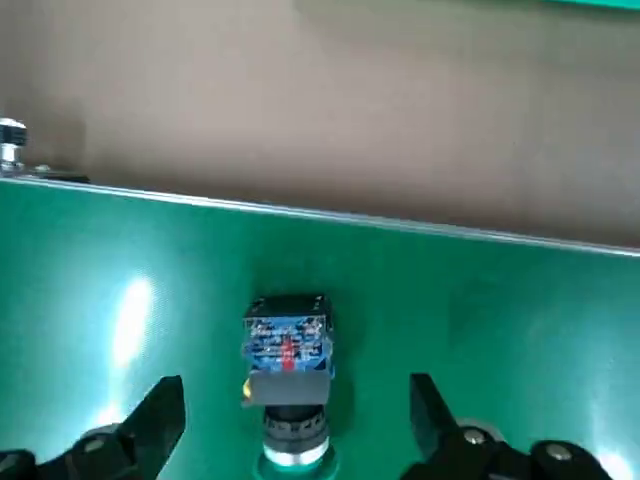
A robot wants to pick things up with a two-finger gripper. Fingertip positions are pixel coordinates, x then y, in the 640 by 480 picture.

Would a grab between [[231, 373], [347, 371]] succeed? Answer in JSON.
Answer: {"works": true}

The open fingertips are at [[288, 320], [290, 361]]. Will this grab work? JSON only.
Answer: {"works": false, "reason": "too_narrow"}

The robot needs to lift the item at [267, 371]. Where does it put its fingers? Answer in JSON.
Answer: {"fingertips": [[225, 345], [354, 347]]}

